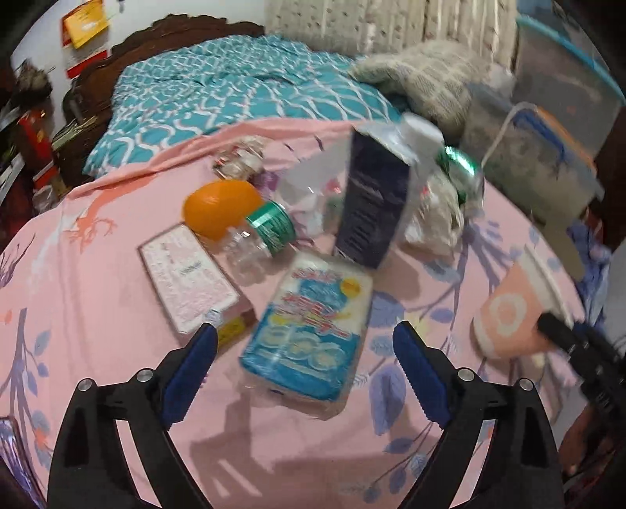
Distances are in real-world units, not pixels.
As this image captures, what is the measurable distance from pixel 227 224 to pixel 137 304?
0.367ft

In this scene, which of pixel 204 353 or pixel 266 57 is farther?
pixel 266 57

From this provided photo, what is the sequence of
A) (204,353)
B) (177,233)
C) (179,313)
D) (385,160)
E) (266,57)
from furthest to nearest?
1. (266,57)
2. (177,233)
3. (179,313)
4. (385,160)
5. (204,353)

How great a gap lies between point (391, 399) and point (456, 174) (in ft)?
0.723

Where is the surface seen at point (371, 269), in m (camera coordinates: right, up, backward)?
(0.052, -0.005, -0.192)

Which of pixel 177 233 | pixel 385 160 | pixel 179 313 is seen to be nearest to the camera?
pixel 385 160

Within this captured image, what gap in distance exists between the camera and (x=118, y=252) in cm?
21.0

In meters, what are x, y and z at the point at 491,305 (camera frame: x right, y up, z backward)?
(0.157, -0.036, -0.158)

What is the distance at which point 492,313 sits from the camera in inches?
6.06

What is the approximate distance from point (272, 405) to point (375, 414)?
72 mm

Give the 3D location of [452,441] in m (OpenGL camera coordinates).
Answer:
(0.037, -0.046, -0.040)

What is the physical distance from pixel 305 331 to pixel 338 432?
76mm

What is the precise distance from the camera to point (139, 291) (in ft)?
0.598

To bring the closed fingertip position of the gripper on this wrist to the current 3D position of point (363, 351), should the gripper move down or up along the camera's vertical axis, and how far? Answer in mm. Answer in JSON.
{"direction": "down", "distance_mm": 31}

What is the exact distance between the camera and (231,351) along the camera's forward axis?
0.526ft

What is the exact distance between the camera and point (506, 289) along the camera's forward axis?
145 mm

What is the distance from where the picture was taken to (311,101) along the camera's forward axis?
1.648 ft

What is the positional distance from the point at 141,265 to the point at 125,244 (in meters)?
0.051

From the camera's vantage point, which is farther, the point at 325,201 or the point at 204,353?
the point at 325,201

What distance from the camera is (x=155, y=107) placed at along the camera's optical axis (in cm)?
56.7

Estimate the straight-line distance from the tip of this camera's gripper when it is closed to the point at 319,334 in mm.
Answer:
13

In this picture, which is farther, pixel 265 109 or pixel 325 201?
pixel 265 109

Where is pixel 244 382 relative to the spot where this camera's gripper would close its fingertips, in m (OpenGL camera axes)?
(-0.043, -0.047, -0.017)

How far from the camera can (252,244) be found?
184 millimetres

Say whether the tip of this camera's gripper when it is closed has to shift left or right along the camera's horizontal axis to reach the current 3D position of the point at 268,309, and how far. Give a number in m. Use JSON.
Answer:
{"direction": "left", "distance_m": 0.024}

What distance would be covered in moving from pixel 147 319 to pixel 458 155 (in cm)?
34.3

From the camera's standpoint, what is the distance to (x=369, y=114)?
540 millimetres
